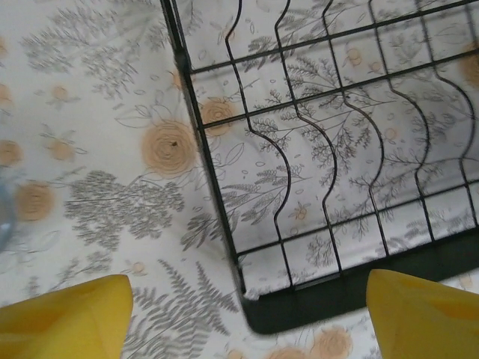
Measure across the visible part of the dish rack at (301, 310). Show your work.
True size ≈ 20.9 cm
Opposite edges: (205, 166), (464, 166)
Apparent size = 464 - 205 = 259 px
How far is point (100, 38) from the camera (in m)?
0.21
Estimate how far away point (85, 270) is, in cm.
21.3
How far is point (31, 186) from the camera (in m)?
0.21
